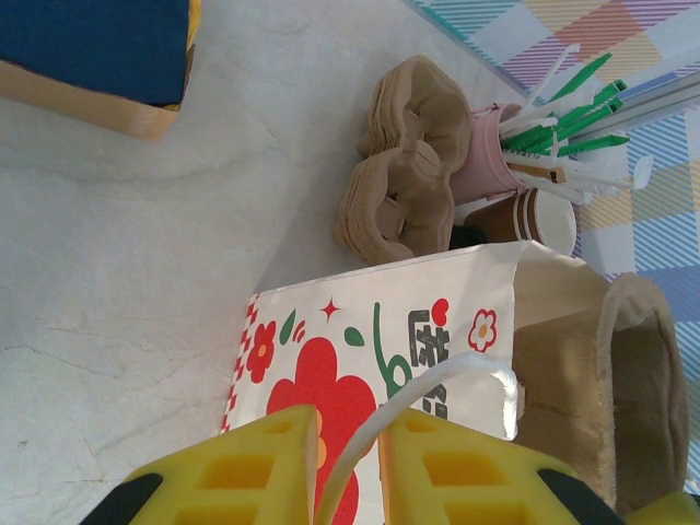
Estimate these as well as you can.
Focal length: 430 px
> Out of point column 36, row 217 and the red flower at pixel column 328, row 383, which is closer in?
red flower at pixel column 328, row 383
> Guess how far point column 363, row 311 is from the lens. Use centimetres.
23.2
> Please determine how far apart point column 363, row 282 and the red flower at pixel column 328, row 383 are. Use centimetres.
5.8
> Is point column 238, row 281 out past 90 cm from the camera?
no
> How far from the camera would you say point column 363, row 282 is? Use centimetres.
23.9
